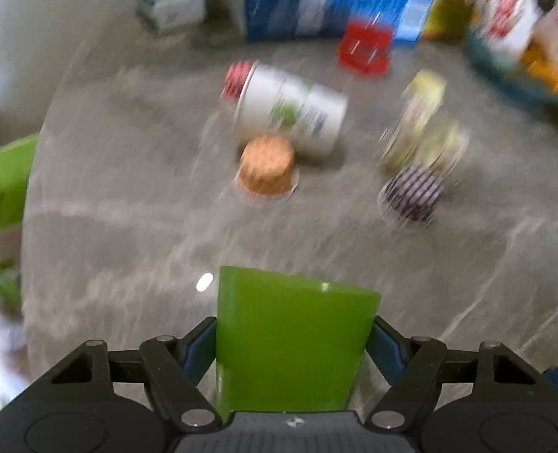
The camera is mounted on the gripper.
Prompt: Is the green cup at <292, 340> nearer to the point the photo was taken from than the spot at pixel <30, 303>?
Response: Yep.

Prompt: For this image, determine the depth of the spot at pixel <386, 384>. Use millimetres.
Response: In this image, the depth of the spot at pixel <386, 384> is roughly 170 mm.

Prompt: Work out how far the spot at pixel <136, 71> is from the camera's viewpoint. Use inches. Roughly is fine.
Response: The spot at pixel <136, 71> appears at a camera distance of 14 in.

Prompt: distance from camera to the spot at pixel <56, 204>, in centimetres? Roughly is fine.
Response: The spot at pixel <56, 204> lies at roughly 23 cm from the camera.

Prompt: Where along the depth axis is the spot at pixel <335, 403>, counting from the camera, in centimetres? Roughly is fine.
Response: The camera is separated from the spot at pixel <335, 403> by 11 cm.

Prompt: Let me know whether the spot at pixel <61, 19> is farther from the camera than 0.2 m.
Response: Yep.

